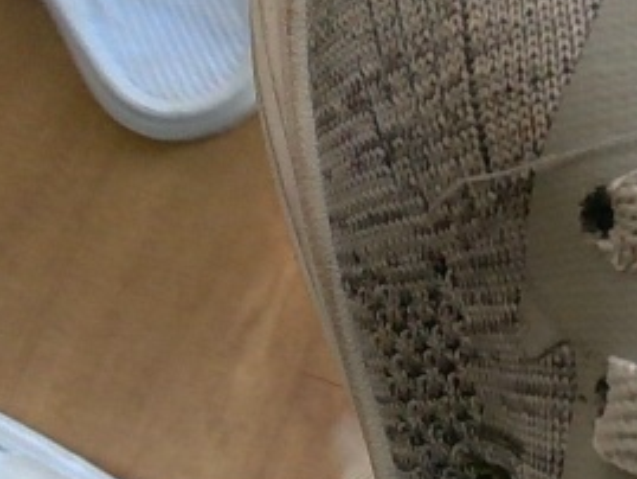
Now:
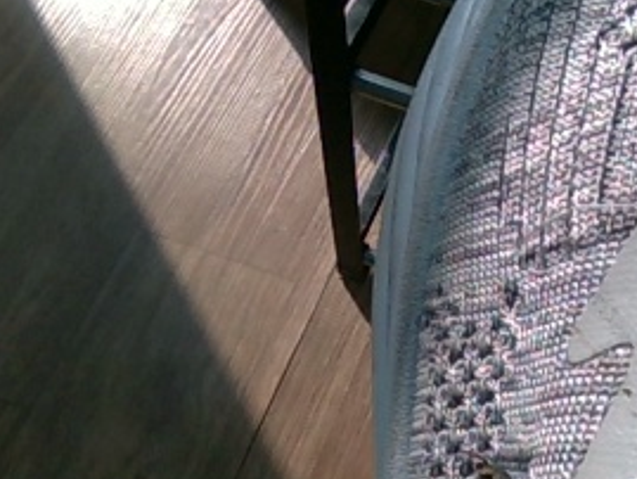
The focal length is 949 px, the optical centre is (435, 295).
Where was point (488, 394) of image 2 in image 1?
moved
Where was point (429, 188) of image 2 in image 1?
moved
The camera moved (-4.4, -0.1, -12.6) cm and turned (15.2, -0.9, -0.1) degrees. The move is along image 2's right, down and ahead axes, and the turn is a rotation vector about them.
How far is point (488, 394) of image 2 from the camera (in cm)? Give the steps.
In image 1: it moved, so can't triangulate
Depth by eye ≈ 10.2 cm
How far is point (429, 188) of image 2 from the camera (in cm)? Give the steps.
In image 1: it moved, so can't triangulate
Depth by eye ≈ 11.4 cm
